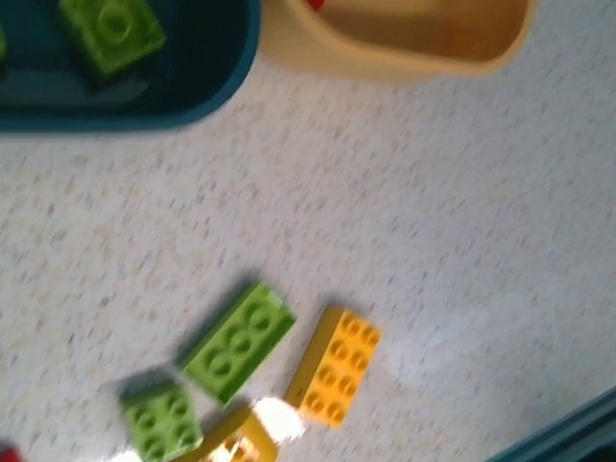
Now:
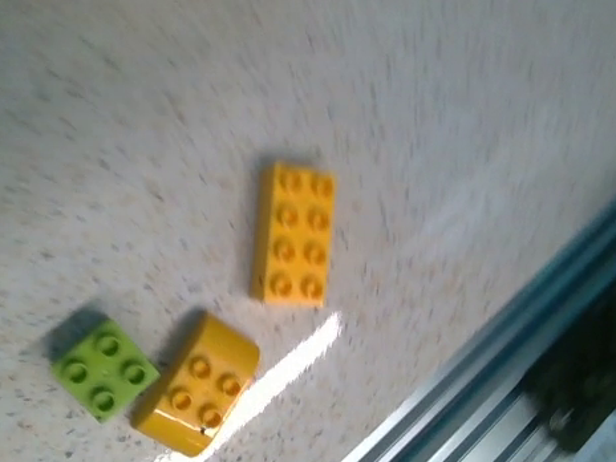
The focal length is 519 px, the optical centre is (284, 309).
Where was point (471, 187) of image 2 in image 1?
[469, 371]
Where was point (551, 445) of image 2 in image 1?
out of view
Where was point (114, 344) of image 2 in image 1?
[183, 407]
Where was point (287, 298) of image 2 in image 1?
[316, 414]
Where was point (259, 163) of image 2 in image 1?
[328, 301]
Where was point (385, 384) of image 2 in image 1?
out of view
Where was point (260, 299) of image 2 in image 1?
[295, 407]
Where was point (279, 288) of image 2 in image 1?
[313, 405]
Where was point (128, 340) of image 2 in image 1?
[190, 407]
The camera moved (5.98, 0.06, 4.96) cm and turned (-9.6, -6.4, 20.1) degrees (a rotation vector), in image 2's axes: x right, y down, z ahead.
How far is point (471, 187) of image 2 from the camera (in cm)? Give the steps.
In image 1: (469, 371)
Lens distortion: small
Without the rotation = (469, 371) rotated by (9.6, 6.4, -20.1) degrees = (533, 205)
Disparity in x = 533 - 471 = 62 px
Pixels from centre = 533 - 284 = 249 px
Depth = (focal length · move right - pixels from centre · move ahead) / disparity = (519 · 5.98 - 249 · 4.96) / 62 = (3103.62 - 1235.04) / 62 = 1868.58 / 62 = 30.1 cm
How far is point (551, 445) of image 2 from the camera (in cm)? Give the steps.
In image 1: out of view, so can't triangulate
Estimated depth ≈ 35.2 cm
